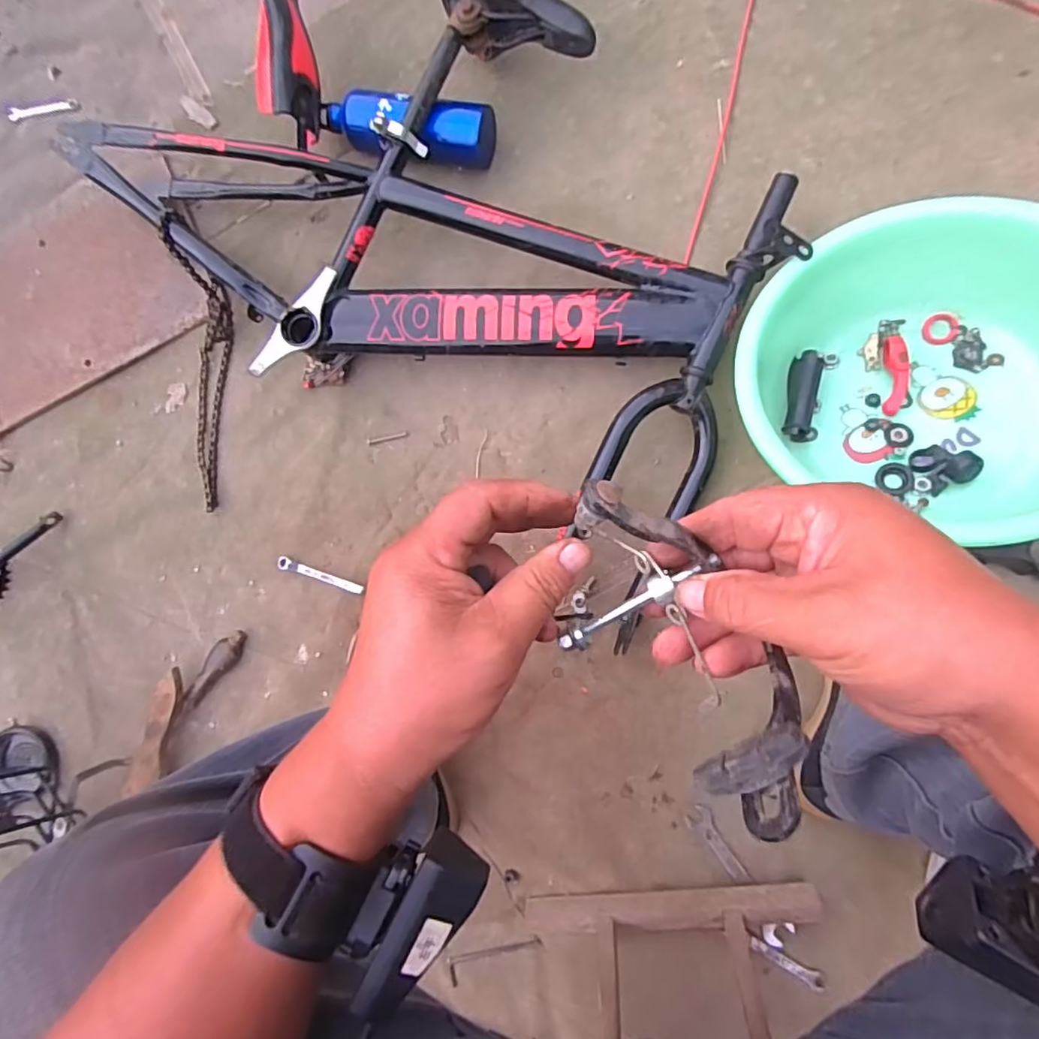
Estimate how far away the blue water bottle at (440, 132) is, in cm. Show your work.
Opposite edges: (322, 118), (497, 139)
Physical size ≈ 22.4 cm
Apparent size = sqrt((497 - 322)^2 + (139 - 118)^2) = 176 px
Focal length ≈ 600 px
Distance from the camera = focal length * physical size / apparent size = 600 * 22.4 / 176 = 76.4 cm
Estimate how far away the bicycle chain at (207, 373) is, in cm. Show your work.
Opposite edges: (167, 210), (217, 509)
Physical size ≈ 39.2 cm
Apparent size = sqrt((217 - 167)^2 + (509 - 210)^2) = 303 px
Distance from the camera = focal length * physical size / apparent size = 600 * 39.2 / 303 = 77.6 cm
